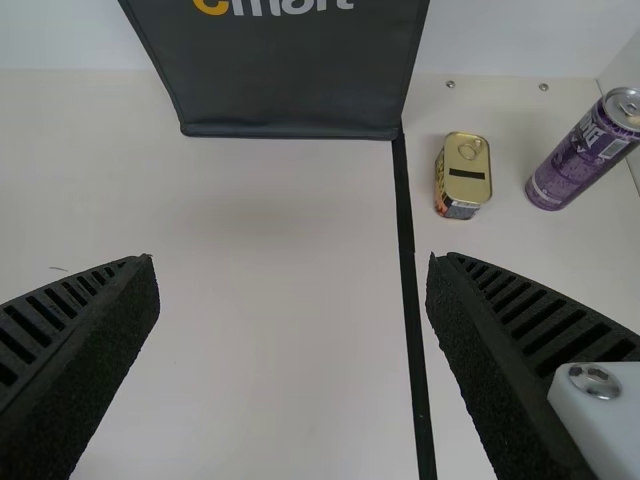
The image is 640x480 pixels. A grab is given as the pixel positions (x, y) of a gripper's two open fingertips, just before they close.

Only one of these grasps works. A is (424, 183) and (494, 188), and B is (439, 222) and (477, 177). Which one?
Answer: A

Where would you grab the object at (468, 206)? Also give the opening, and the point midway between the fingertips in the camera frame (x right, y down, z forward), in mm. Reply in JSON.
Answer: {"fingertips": [[423, 181], [493, 182]], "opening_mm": 90, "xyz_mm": [173, -73, 492]}

